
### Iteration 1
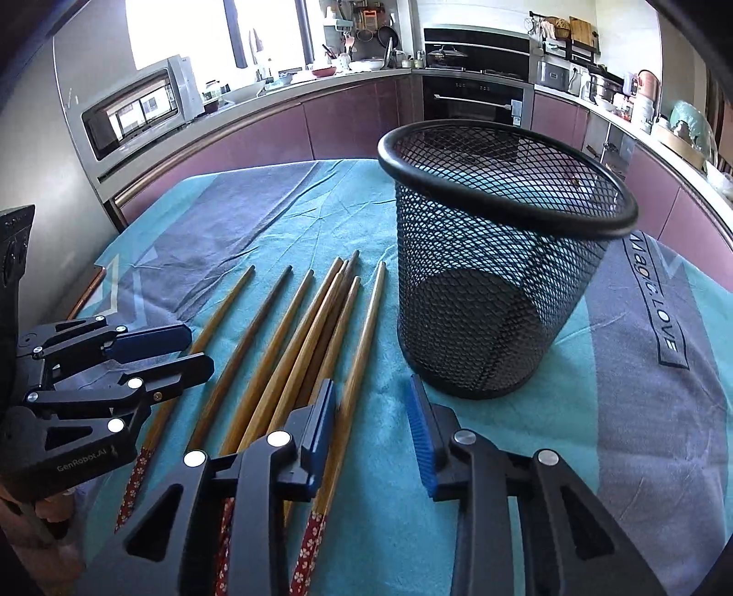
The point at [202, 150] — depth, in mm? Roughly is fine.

roughly 519 mm


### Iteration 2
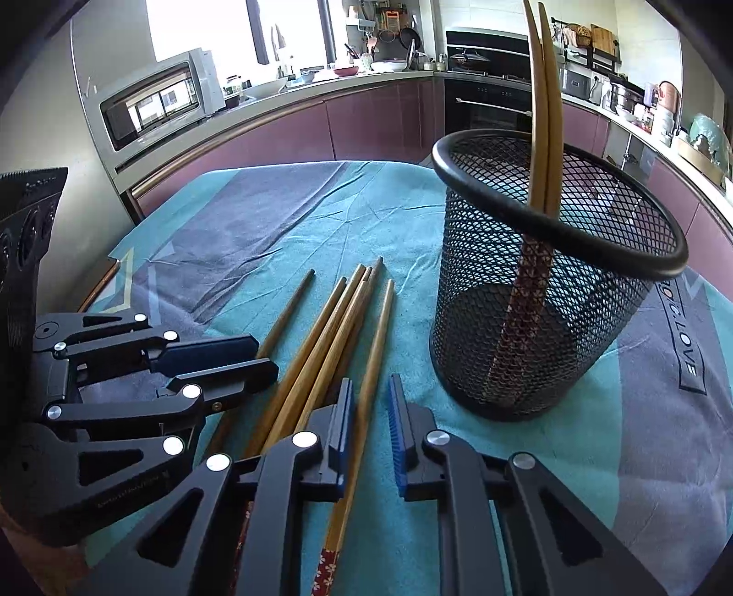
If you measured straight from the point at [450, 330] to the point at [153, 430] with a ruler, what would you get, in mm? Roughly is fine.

roughly 116 mm

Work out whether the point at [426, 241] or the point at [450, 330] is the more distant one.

the point at [426, 241]


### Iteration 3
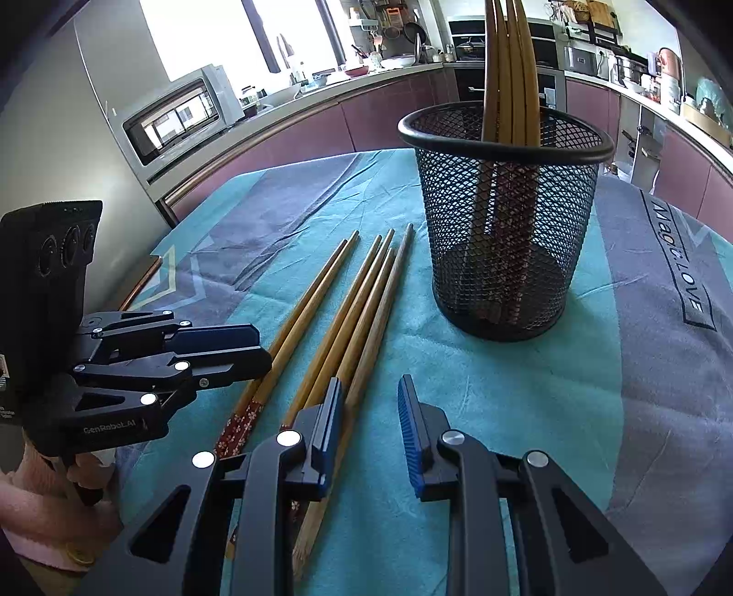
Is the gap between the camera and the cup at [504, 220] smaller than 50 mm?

no


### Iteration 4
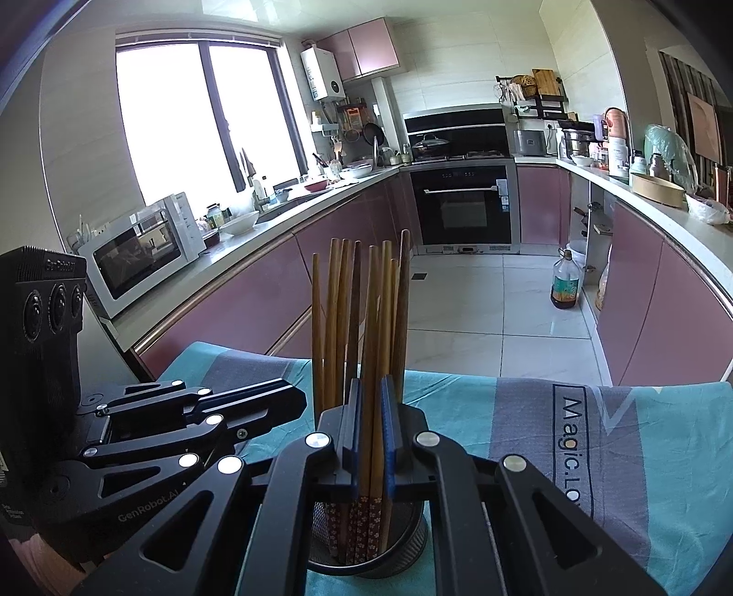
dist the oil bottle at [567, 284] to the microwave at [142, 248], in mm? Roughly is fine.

roughly 1915 mm

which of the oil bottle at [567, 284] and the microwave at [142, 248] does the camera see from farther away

the oil bottle

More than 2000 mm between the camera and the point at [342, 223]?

no

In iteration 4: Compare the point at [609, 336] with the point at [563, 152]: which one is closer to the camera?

the point at [609, 336]

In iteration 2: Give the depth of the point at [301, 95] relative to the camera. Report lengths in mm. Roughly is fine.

roughly 666 mm

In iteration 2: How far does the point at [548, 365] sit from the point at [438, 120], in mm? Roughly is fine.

roughly 2305 mm

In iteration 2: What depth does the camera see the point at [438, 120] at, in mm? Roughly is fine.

roughly 1734 mm

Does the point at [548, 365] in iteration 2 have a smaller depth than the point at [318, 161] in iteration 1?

yes

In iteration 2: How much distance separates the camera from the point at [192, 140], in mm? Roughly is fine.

roughly 451 mm

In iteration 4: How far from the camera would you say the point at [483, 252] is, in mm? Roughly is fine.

roughly 2137 mm

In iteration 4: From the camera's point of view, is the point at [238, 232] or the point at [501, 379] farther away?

the point at [238, 232]

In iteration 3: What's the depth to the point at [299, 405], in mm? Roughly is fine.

roughly 132 mm

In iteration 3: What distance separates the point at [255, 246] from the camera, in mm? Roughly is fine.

roughly 247 mm

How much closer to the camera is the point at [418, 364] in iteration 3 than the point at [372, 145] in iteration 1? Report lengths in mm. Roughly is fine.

1242 mm

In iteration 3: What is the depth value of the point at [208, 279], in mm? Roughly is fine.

roughly 237 mm

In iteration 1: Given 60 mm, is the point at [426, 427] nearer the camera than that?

no

